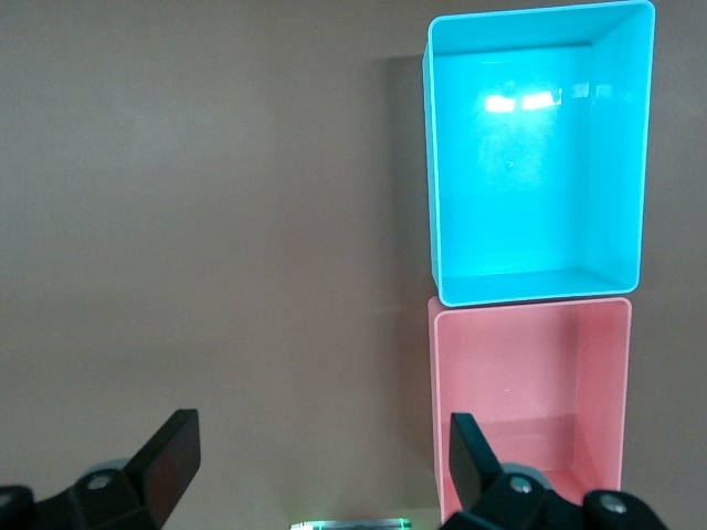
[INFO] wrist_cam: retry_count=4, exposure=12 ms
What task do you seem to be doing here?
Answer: I may be about to sort or place things into the open bins, though I'm not holding anything that can be seen.
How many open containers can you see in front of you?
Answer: Two
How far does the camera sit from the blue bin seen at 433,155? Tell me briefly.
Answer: Looks like 478 mm.
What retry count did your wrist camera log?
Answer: 4 retries
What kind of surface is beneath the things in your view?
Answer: They are on a plain, smooth grey-brown surface.
